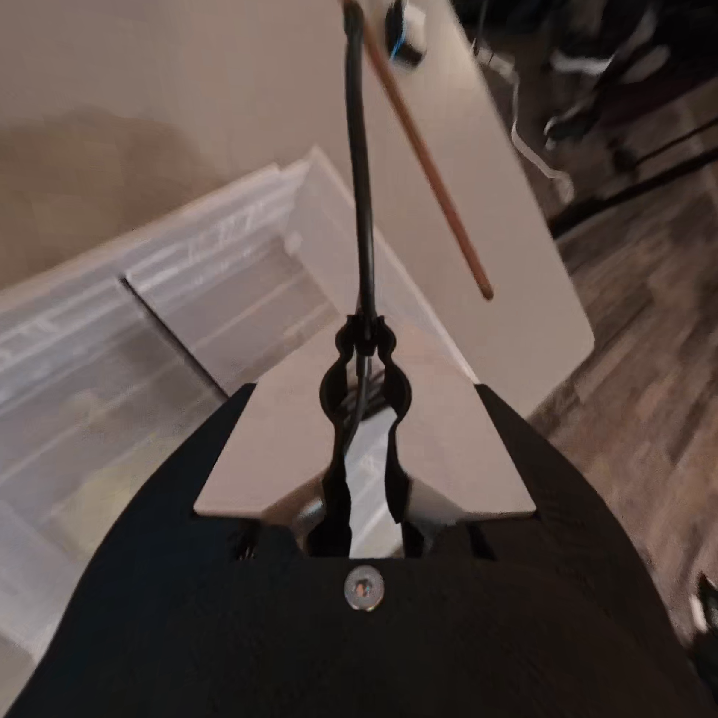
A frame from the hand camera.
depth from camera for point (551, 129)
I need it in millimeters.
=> I'd say 1701 millimeters.
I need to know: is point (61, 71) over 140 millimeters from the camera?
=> yes
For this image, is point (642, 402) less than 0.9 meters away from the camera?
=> no
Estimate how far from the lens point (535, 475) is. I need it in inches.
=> About 2.8 inches from the camera.
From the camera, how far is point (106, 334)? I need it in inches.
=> I'd estimate 9.7 inches.
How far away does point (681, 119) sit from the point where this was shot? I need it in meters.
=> Depth: 2.445 meters.
